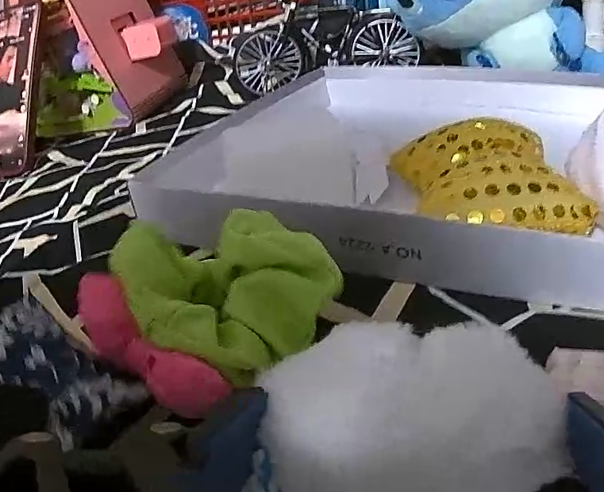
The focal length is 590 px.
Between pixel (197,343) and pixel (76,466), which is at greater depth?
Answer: Pixel (197,343)
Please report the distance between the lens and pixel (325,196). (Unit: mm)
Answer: 332 millimeters
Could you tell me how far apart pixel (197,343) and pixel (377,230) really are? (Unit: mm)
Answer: 97 millimeters
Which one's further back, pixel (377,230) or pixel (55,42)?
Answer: Pixel (55,42)
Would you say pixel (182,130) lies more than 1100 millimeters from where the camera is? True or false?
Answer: False
